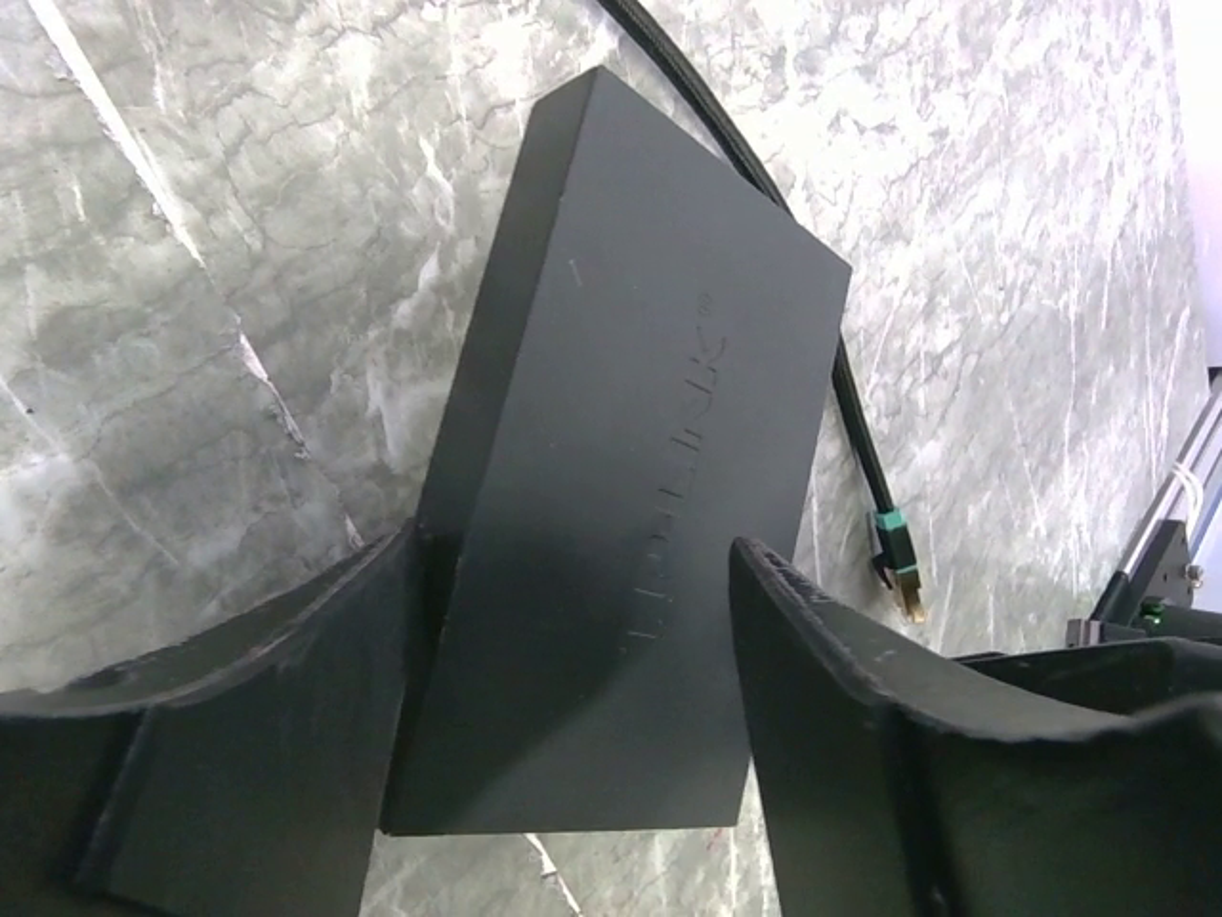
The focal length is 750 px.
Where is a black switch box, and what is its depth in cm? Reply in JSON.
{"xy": [634, 409], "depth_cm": 15.8}
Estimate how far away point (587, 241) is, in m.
0.149
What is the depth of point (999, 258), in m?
0.331
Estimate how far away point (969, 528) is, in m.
0.321
